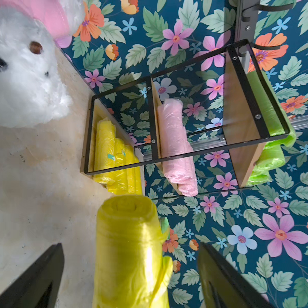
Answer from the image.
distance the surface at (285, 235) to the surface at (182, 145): 0.571 m
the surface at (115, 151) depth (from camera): 0.427 m
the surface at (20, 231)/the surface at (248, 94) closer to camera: The surface at (20, 231)
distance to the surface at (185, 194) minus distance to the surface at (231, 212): -0.180 m
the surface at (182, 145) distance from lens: 0.346 m
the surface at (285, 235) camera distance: 0.650 m
